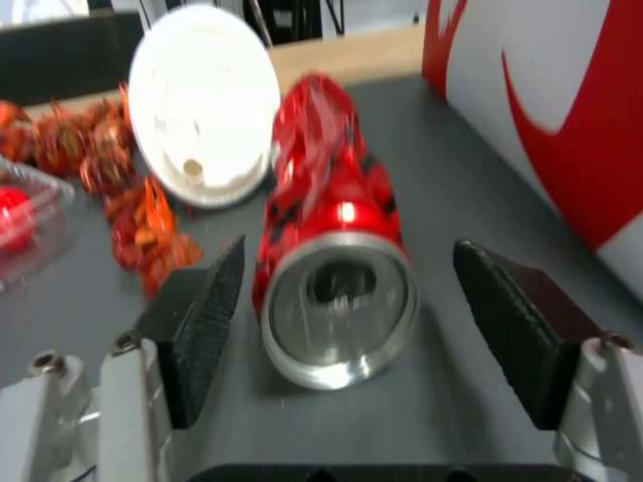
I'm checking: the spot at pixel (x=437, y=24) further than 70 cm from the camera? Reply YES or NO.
NO.
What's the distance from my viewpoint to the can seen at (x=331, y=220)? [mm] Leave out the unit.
103
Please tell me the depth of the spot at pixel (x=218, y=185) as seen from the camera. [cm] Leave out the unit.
21.0
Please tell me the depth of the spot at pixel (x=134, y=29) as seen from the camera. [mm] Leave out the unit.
510
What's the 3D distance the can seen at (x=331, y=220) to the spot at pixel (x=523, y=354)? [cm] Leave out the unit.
6.4
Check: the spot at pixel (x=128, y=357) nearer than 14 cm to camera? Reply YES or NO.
YES.
